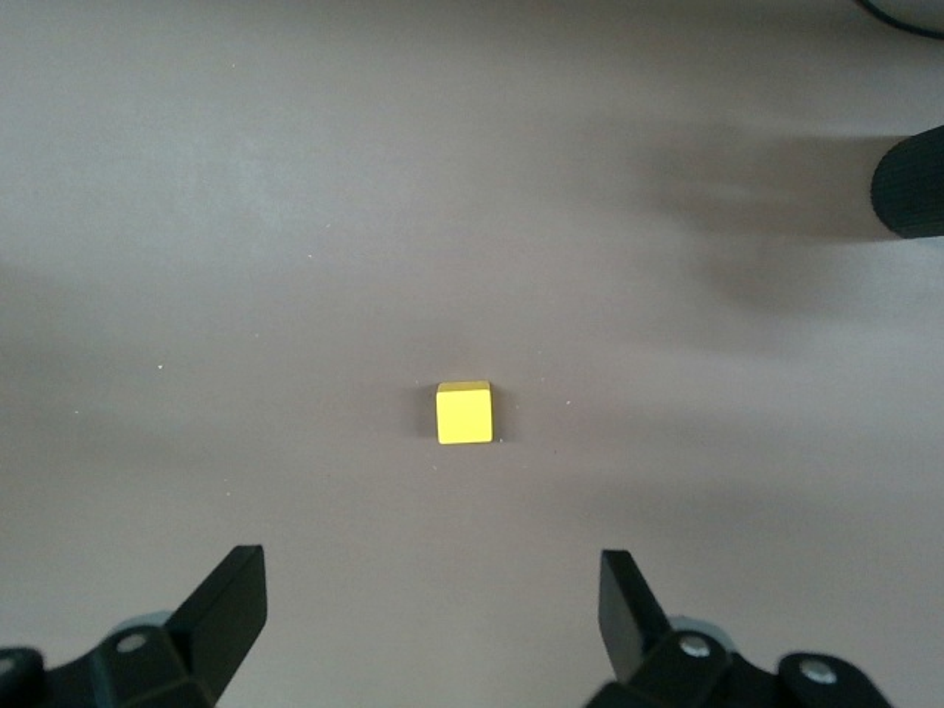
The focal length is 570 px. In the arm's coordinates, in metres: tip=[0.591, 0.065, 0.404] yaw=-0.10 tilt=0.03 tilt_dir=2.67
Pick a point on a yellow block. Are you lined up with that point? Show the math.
Yellow block: at (463, 401)
Going straight down, the gripper lands at: (473, 373)
Offset right in the image ≈ -0.008 m
Offset up in the image ≈ -0.020 m
Image right, in the arm's axes = (cos(yaw), sin(yaw)) = (cos(-0.10), sin(-0.10)) = (0.995, -0.100)
Image up, in the arm's axes = (-sin(yaw), cos(yaw)) = (0.100, 0.995)
Move = offset right × image right + offset up × image up = -0.008 × (0.995, -0.100) + (-0.020) × (0.100, 0.995) = (-0.010, -0.019) m
Goal = tip + move = (0.591, 0.065) + (-0.010, -0.019) = (0.581, 0.046) m
Distance to move = √((-0.010)² + (-0.019)²) = 0.021 m
Lined up (within 0.02 m)? 0.021 ≥ 0.02, so no
